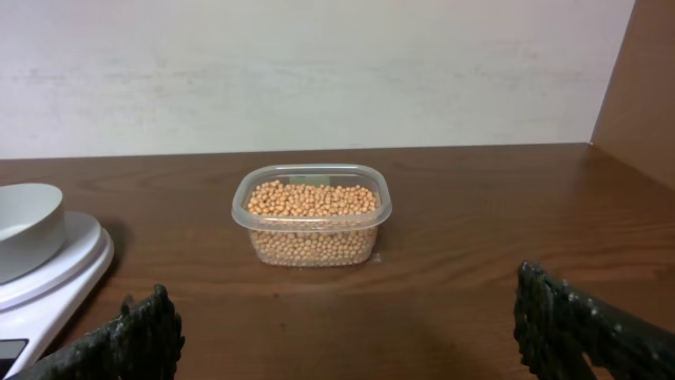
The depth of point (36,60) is 54.5 centimeters.
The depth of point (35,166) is 58.2 centimeters.
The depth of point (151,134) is 60.9 centimeters.
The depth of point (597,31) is 54.8 centimeters.
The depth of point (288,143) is 62.5 centimeters.
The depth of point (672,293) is 32.6 centimeters.
